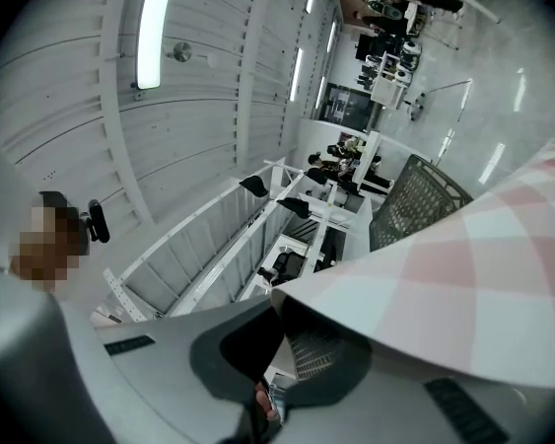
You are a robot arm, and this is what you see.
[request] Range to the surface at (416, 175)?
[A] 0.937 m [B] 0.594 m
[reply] B
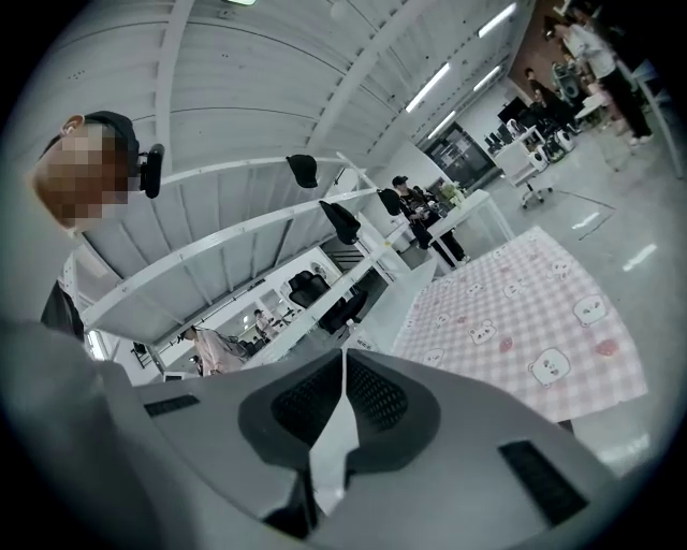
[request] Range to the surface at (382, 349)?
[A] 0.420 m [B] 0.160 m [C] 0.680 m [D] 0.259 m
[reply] C
